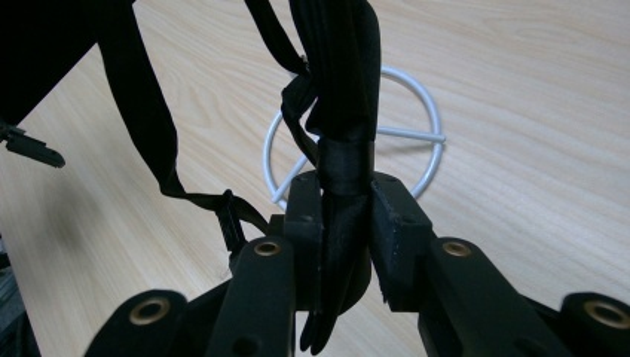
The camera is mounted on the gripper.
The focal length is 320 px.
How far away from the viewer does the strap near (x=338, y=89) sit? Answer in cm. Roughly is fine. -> Roughly 8 centimetres from the viewpoint.
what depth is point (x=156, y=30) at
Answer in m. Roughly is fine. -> Roughly 0.41 metres.
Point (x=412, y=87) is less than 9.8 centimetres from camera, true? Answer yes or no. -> no
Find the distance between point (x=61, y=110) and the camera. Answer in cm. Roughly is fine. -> Roughly 42 centimetres.
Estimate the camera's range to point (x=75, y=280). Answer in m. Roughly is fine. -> About 0.29 metres.
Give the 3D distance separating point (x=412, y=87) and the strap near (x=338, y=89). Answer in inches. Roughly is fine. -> Somewhere around 7 inches.
